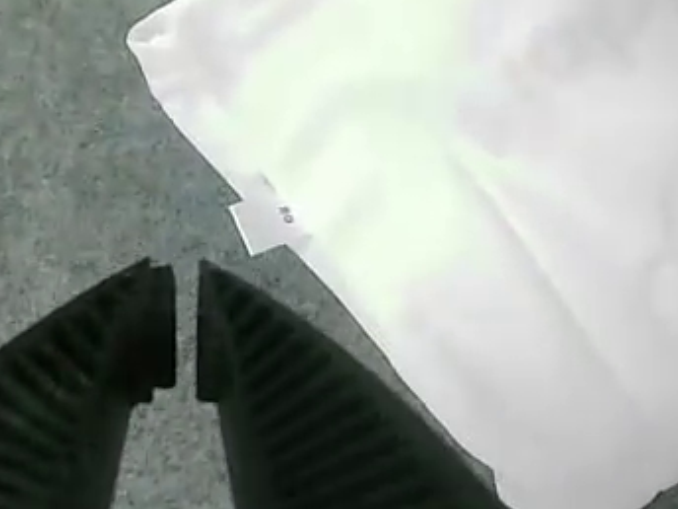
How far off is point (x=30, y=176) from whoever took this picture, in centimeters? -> 23.5 centimeters
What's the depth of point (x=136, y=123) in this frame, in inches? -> 9.2 inches
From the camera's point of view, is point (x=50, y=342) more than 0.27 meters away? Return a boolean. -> False
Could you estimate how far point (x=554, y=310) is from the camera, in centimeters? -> 22.9 centimeters
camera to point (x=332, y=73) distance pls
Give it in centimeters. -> 22.0 centimeters
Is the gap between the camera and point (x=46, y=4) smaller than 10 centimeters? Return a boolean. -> False
